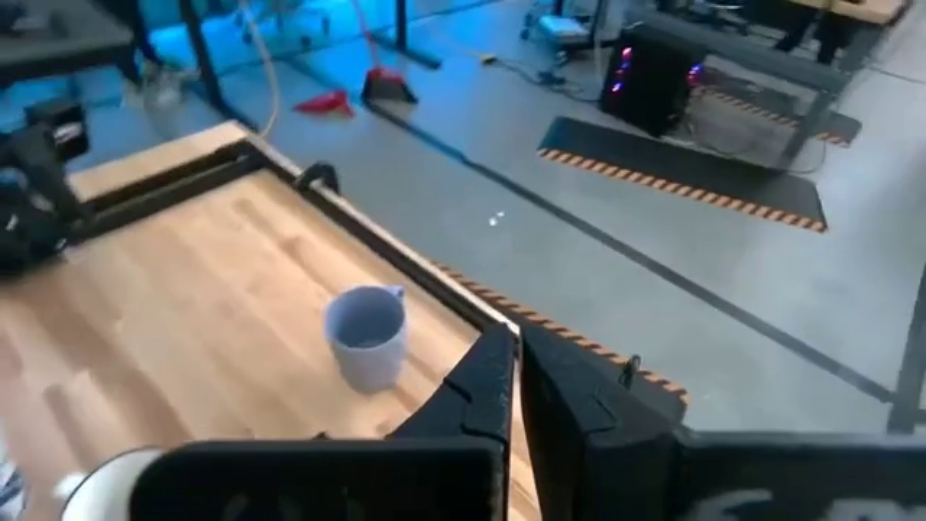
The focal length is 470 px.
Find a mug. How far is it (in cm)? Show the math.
Pixel: (365, 313)
Opposite edges: (365, 287), (365, 392)
Size in the image = 392 − 287 = 105 px
Physical size ≈ 12.1 cm
Distance from the camera = focal length × physical size / size in the image = 470 × 12.1 / 105 = 54.2 cm
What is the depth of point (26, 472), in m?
0.46
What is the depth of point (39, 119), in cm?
36.4
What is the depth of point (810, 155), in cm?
284.2
